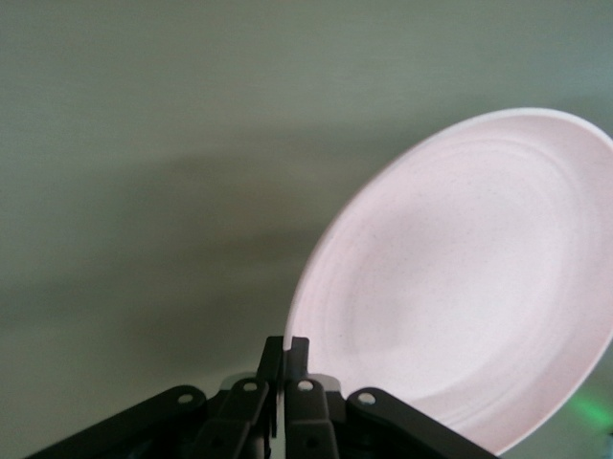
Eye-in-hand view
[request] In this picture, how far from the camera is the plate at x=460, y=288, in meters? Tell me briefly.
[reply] I'd say 0.192 metres.
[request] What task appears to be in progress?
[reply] Gripping a plate by its rim.
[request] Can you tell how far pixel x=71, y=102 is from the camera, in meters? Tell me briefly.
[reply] Its depth is about 0.267 metres.
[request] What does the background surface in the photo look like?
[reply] It is a plain, smooth, grey-green surface with soft shadows across it.
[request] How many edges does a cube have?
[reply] Twelve edges
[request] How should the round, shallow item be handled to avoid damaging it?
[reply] Grip the rim gently but securely.
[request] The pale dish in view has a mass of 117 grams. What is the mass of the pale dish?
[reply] 117 grams
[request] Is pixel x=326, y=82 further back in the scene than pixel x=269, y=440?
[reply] yes
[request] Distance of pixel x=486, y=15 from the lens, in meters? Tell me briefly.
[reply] Close to 0.377 metres.
